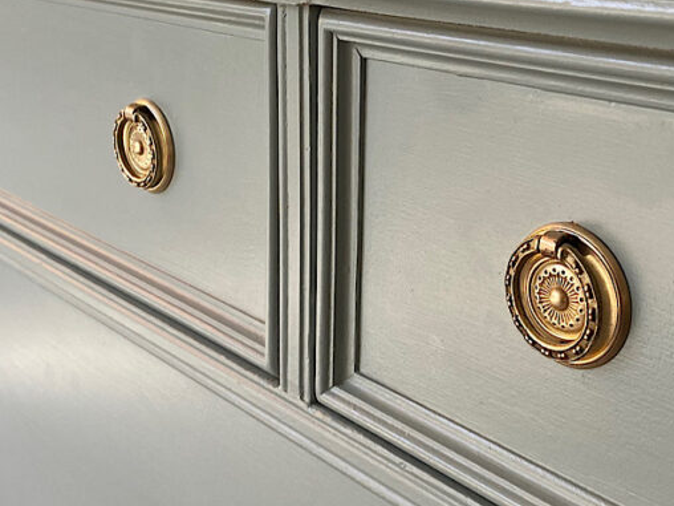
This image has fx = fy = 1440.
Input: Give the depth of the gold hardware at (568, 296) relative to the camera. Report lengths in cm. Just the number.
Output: 52.7
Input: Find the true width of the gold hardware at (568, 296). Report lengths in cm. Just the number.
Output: 5.5
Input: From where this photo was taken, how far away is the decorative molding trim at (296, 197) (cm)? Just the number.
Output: 63.8
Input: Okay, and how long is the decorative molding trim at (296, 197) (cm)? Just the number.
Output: 17.3
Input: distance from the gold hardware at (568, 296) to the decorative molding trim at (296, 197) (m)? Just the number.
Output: 0.158
